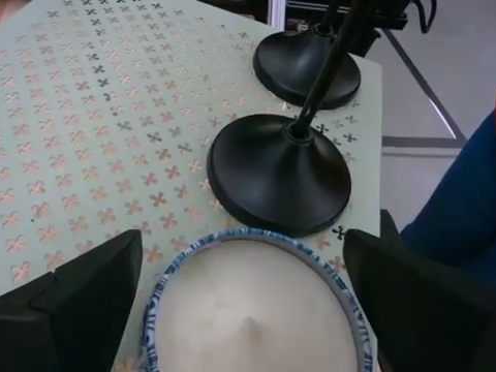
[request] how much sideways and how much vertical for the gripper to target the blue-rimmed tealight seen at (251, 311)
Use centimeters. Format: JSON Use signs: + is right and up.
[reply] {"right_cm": 0.1, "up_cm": -1.5}
